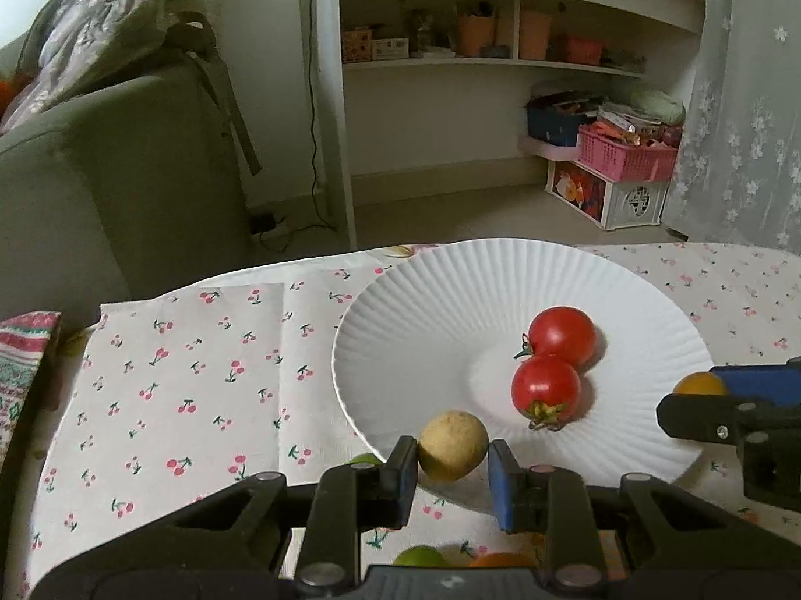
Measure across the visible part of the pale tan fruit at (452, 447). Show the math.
True span ≈ 2.3 cm
Edge pixels: (430, 420), (472, 471)
Span in the image = √((472 - 430)² + (471 - 420)²) = 66 px
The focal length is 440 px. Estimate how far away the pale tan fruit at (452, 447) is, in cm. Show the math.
Distance from the camera = focal length · true span / span in the image = 440 · 2.3 / 66 = 15.3 cm
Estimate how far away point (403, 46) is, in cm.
86.6
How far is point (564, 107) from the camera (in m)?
1.088
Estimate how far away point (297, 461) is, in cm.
21.6
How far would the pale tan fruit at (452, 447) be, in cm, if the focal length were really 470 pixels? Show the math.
Distance from the camera = focal length · true span / span in the image = 470 · 2.3 / 66 = 16.4 cm
